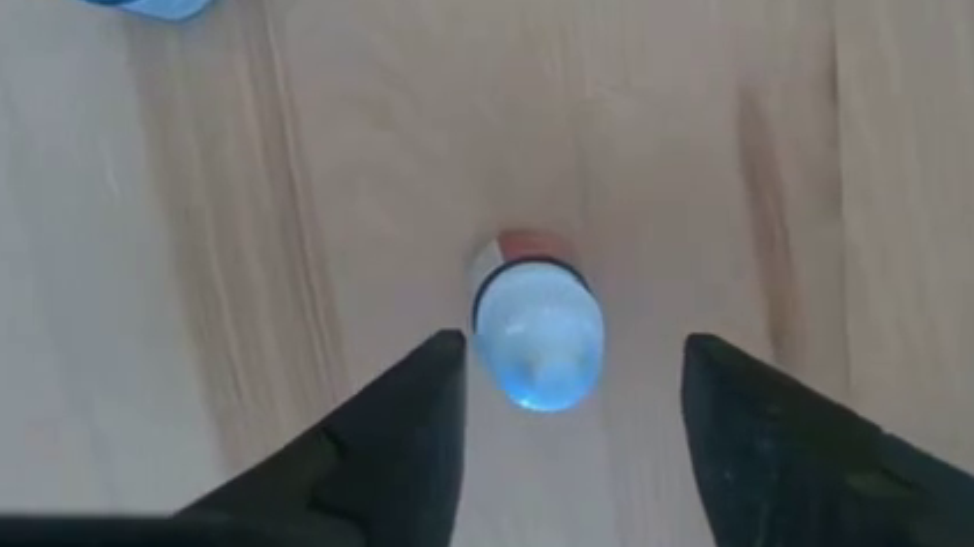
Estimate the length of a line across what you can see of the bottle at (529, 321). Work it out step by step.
Real size ≈ 1.7 cm
Opposite edges: (471, 321), (603, 321)
Apparent size = 603 − 471 = 132 px
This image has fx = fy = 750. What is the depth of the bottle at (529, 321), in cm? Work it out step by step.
Distance from the camera = focal length × real size ÷ apparent size = 750 × 1.7 ÷ 132 = 9.7 cm
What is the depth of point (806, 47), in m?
0.124
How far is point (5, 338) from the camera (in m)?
0.126
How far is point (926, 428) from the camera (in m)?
0.137
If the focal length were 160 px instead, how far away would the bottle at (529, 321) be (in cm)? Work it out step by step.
Distance from the camera = focal length × real size ÷ apparent size = 160 × 1.7 ÷ 132 = 2.1 cm
